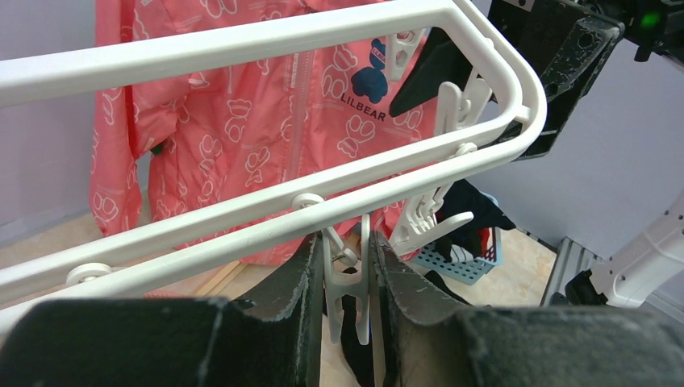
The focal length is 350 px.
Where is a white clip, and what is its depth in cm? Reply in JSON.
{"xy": [402, 42], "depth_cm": 21.7}
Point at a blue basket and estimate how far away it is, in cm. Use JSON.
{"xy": [466, 272], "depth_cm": 65.6}
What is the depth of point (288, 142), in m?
0.467
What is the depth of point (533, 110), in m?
0.154
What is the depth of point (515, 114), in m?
0.151
